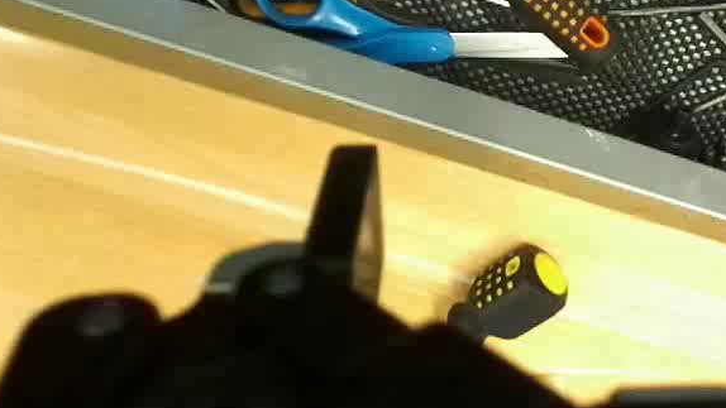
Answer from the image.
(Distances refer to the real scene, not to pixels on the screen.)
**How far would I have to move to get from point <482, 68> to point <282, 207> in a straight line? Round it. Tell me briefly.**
Straight line: 0.17 meters.

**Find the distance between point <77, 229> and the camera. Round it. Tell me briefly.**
Roughly 0.49 meters.

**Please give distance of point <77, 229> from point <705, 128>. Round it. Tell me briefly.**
I'd say 0.36 meters.

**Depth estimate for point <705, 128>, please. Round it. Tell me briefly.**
0.55 meters or so.

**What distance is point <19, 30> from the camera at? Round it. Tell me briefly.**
The camera is 0.43 meters from point <19, 30>.

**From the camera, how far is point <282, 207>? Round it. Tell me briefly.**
I'd estimate 0.45 meters.

